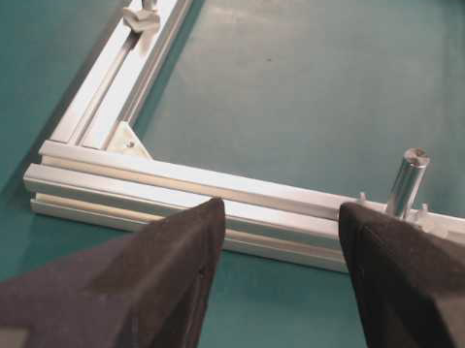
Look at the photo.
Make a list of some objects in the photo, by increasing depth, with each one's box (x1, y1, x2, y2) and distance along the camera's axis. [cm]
1. silver metal rod: [385, 148, 429, 219]; 29.7 cm
2. metal clamp: [413, 204, 449, 238]; 33.4 cm

